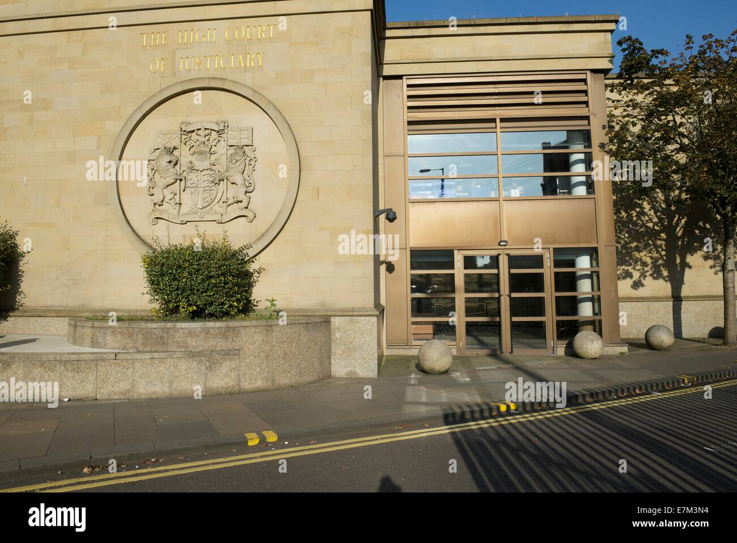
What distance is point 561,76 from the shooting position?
46.5ft

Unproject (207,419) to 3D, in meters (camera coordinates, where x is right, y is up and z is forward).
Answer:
(-2.42, -2.22, 6.99)

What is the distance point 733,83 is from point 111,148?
1670cm

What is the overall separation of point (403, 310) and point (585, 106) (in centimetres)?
840

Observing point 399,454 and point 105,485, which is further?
point 399,454

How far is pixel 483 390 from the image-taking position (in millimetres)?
8961

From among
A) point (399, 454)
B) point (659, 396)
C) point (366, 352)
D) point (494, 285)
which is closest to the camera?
point (399, 454)

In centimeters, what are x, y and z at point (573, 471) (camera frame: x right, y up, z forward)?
(224, -218, 507)

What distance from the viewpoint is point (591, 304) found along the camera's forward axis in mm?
13820

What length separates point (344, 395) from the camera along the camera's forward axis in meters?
8.66

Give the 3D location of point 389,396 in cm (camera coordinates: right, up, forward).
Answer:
(39, -231, 861)

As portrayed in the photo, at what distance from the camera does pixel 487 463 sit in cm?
532

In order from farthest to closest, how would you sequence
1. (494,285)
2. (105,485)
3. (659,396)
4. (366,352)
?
(494,285), (366,352), (659,396), (105,485)

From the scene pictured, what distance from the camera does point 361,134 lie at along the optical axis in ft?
36.7

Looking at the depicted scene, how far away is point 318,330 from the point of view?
1004 centimetres

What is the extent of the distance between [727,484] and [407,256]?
1006 cm

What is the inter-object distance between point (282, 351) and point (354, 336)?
1.90 m

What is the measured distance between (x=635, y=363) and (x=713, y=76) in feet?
27.7

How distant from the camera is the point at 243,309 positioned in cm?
1065

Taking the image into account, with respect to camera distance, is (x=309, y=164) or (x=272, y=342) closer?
(x=272, y=342)

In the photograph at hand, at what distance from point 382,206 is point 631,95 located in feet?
29.7

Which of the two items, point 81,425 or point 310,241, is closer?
point 81,425

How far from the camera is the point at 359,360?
34.3 ft
